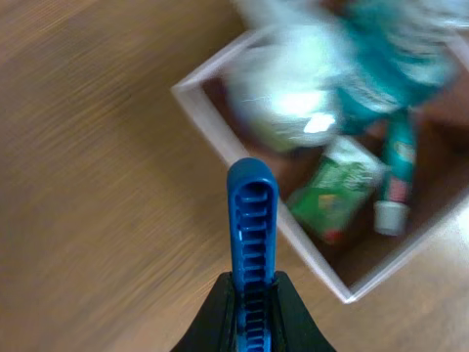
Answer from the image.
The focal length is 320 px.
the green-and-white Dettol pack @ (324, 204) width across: 5.0 centimeters
